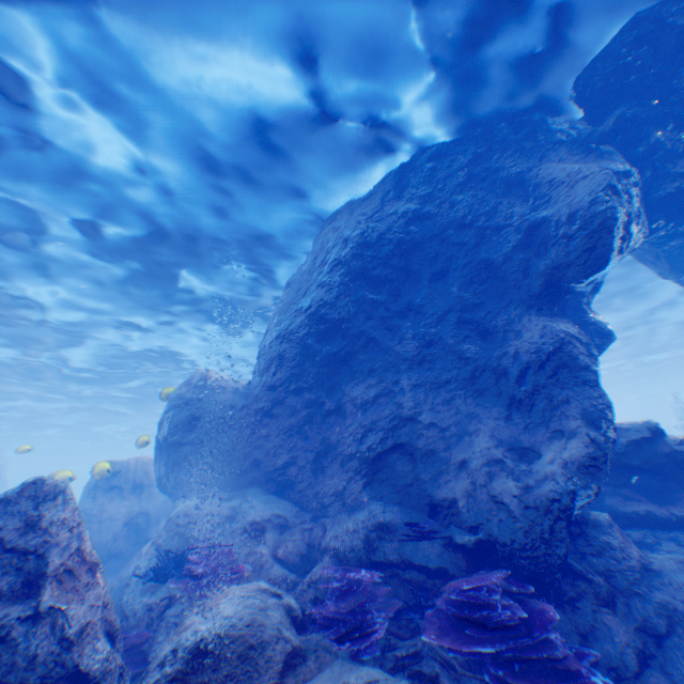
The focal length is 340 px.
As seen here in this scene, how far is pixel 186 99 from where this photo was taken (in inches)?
296

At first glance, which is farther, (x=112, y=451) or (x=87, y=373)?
(x=112, y=451)

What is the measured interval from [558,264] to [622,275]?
13.1 meters

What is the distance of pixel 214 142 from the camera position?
848 cm

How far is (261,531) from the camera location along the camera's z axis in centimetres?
766

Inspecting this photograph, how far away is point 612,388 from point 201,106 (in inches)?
2050

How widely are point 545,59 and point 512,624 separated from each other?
10496mm

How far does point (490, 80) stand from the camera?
7.76 m

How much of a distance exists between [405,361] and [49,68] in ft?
31.4

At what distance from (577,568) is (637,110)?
9.54 m

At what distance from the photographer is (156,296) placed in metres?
14.4

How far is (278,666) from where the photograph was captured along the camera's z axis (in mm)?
4293

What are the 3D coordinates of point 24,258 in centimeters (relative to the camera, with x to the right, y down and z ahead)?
(-1075, -284, 1156)

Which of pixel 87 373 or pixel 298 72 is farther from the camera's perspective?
pixel 87 373

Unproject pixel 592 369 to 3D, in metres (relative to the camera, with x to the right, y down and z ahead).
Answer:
(5.01, 0.54, 6.84)

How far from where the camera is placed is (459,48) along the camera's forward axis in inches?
280

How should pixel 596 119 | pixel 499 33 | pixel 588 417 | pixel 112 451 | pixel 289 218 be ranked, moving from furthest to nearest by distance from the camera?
pixel 112 451 → pixel 289 218 → pixel 596 119 → pixel 499 33 → pixel 588 417

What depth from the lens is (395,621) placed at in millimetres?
5734

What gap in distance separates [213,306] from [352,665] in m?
14.0

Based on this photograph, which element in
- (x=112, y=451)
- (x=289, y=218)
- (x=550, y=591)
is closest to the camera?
(x=550, y=591)

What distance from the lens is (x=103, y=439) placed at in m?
41.7

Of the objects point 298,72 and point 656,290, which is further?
point 656,290

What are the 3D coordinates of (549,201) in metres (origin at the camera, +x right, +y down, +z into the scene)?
(4.67, -3.16, 7.68)
